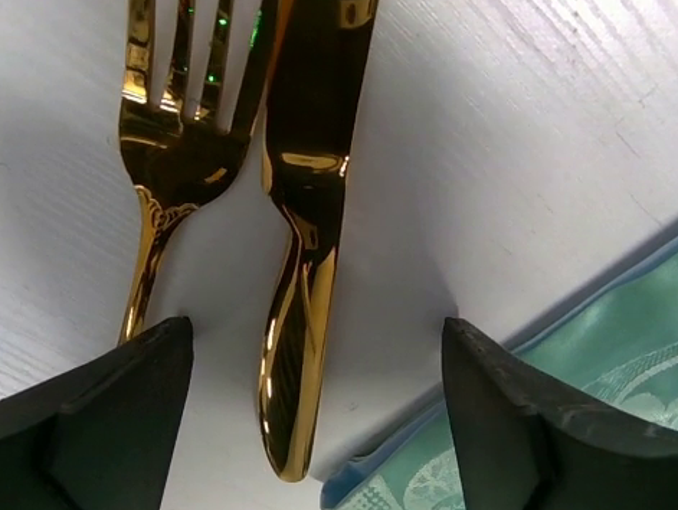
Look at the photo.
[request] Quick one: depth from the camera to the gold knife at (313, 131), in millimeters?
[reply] 117
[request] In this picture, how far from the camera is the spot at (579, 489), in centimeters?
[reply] 6.2
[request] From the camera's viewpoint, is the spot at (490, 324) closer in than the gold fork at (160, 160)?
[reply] no
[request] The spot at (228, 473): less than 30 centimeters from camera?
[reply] yes
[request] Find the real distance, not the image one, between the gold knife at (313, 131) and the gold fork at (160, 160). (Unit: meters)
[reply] 0.033
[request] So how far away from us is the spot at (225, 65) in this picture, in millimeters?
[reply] 109
